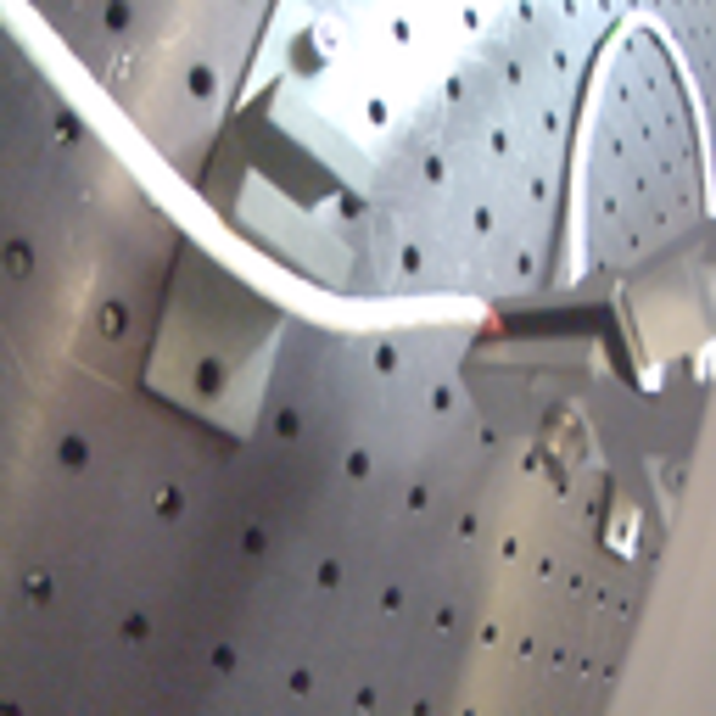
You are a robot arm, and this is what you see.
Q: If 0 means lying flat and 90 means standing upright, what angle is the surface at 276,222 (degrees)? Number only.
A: 8
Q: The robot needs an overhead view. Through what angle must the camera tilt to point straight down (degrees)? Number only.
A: 36
